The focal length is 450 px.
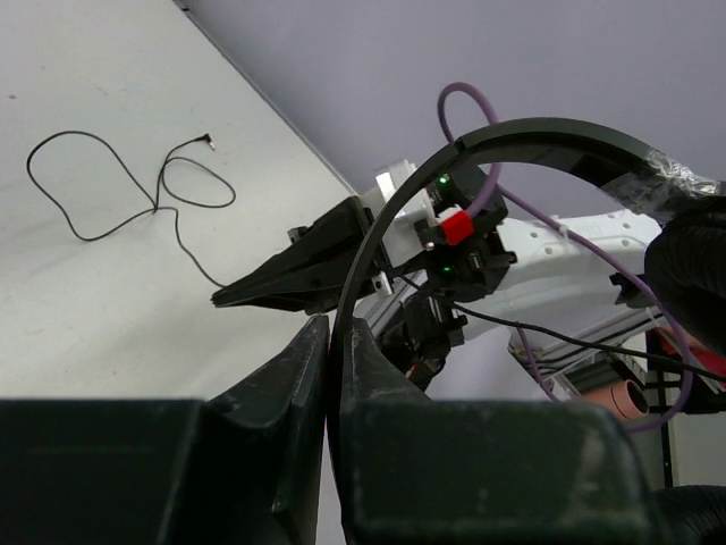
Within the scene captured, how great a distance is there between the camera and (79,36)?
639 mm

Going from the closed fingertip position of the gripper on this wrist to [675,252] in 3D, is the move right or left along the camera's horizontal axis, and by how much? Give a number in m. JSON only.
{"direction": "right", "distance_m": 0.106}

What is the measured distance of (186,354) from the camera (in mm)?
497

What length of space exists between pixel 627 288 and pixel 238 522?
569mm

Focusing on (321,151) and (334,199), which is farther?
(321,151)

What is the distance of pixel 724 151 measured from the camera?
1.981 ft

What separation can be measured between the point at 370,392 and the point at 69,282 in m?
0.486

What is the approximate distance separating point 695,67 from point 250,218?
2.080 feet

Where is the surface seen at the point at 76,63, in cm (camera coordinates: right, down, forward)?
(-38.7, -29.8, 61.3)

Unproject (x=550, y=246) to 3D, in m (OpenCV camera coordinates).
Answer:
(0.199, -0.030, 0.451)

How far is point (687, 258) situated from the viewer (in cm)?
13.5

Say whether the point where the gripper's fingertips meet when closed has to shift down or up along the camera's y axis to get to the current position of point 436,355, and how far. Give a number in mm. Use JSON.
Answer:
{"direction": "down", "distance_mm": 87}

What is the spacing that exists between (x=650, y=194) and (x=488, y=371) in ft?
2.306

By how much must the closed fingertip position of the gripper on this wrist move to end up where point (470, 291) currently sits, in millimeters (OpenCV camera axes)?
(118, -3, 286)

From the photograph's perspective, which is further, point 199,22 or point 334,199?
point 199,22

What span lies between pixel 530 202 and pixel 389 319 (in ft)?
1.052

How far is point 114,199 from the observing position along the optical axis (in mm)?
542

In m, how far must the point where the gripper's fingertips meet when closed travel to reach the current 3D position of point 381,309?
0.572

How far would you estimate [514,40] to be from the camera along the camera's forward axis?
657mm

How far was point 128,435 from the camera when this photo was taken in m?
0.032

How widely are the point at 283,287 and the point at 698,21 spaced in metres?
0.627

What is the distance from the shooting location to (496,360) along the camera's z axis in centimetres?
82.8

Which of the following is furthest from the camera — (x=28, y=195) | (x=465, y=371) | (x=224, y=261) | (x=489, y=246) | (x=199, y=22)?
(x=199, y=22)

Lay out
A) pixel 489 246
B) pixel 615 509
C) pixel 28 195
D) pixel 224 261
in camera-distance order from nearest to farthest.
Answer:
pixel 615 509, pixel 489 246, pixel 28 195, pixel 224 261

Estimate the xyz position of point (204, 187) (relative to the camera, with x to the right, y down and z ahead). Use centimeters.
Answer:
(-21.3, -12.7, 63.3)

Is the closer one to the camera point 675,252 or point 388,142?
point 675,252

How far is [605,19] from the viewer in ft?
1.958
